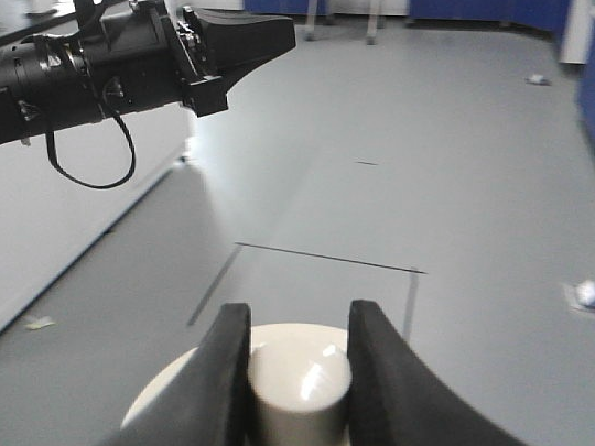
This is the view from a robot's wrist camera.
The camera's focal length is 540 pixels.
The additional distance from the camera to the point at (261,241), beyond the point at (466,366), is 0.51 m.
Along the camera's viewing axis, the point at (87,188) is 1.81 m out.
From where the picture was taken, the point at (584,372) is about 1.40 m away.
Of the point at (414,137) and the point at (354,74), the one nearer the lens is the point at (414,137).
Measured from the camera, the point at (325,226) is 2.02 m away.
